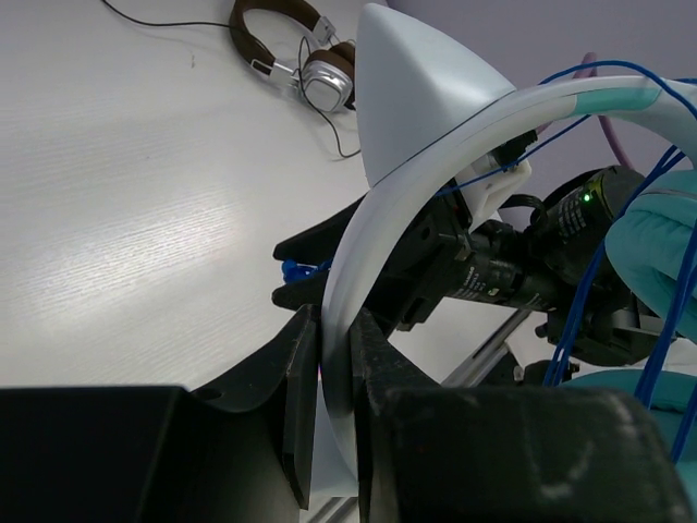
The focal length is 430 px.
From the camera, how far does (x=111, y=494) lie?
0.096ft

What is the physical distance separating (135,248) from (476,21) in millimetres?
660

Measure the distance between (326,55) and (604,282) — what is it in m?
0.452

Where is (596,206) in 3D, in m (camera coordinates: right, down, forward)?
(0.134, -0.033, 0.231)

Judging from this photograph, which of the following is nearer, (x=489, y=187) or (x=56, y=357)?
(x=489, y=187)

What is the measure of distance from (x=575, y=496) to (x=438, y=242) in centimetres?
20.5

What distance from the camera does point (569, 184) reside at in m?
0.264

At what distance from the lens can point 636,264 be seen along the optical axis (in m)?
0.155

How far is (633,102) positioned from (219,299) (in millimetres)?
398

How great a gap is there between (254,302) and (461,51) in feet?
1.252

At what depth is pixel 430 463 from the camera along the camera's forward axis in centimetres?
3.0

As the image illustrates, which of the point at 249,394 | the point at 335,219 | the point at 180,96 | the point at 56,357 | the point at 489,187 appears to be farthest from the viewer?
the point at 180,96

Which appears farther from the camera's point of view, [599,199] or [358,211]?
[599,199]

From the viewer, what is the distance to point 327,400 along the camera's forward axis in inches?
5.11

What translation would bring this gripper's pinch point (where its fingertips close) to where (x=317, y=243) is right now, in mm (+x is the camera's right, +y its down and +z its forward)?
(-18, -33, 150)

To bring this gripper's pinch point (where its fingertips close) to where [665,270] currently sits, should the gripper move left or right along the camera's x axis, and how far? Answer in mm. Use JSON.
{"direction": "right", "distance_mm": 113}

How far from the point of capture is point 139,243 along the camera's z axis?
41.3 centimetres

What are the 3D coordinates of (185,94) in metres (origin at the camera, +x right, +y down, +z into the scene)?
(-0.194, -0.202, 0.493)

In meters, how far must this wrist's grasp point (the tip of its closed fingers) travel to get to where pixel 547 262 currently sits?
0.178

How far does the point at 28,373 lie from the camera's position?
333 millimetres

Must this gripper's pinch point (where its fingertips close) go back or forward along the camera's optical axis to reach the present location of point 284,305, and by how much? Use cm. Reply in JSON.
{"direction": "forward", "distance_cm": 13.0}

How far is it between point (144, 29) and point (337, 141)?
0.882 ft

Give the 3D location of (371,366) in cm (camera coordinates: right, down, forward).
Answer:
(0.4, 2.1, 9.1)

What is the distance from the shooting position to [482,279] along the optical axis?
0.273 metres

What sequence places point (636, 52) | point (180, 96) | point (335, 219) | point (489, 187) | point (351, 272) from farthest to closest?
point (636, 52) > point (180, 96) > point (335, 219) > point (489, 187) > point (351, 272)

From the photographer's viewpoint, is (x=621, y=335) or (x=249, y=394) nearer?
(x=249, y=394)

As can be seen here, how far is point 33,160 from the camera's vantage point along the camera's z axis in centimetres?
38.0
